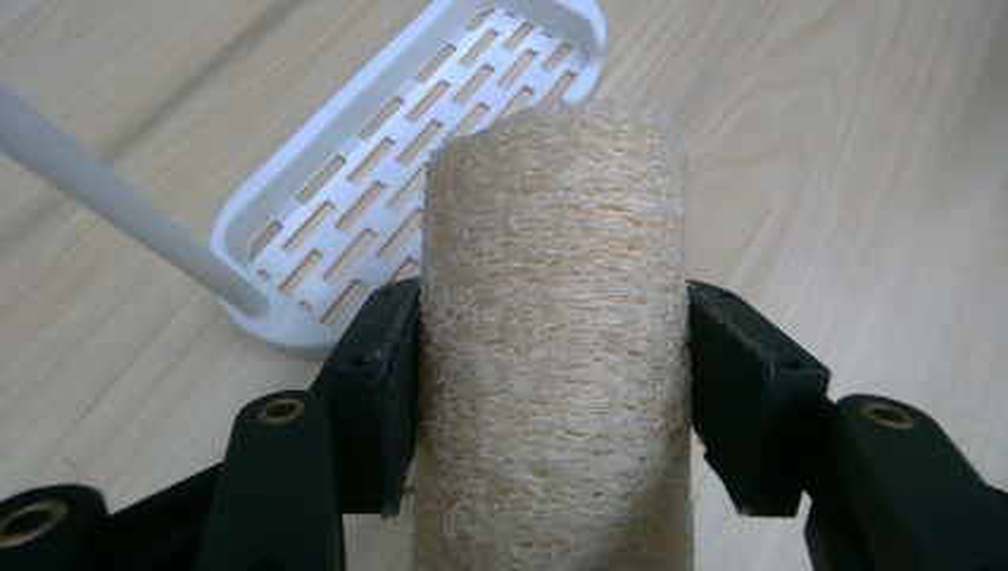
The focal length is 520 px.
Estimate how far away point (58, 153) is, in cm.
7.9
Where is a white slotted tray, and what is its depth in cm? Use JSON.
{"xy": [317, 231], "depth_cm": 17.1}
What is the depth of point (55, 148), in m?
0.08
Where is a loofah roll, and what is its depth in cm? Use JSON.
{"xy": [550, 465], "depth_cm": 6.1}
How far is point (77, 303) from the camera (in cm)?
16.3
